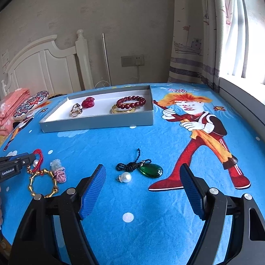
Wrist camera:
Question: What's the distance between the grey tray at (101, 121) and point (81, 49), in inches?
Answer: ~34.5 inches

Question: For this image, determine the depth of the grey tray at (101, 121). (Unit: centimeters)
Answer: ~24.8 centimeters

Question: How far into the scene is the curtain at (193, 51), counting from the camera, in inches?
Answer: ~19.5 inches

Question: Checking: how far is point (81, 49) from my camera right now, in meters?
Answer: ~0.763 meters

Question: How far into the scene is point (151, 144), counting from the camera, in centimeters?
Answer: ~20.7 centimeters

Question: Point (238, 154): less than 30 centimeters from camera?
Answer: Yep

